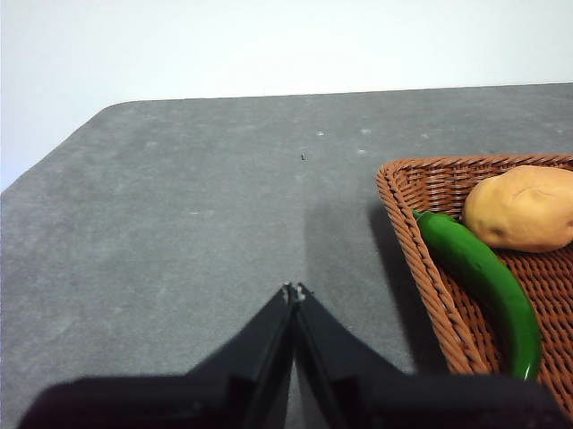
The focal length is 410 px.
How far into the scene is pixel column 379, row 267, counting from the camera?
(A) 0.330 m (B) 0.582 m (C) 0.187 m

A

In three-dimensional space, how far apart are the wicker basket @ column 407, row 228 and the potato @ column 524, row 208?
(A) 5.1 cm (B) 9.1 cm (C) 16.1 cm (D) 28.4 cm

B

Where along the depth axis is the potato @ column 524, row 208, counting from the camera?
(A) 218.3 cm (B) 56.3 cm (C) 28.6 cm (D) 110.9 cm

C

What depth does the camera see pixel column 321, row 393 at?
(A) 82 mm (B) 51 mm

A

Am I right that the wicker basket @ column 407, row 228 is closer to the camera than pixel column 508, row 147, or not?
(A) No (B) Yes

B

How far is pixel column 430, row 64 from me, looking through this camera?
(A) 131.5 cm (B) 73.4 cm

B

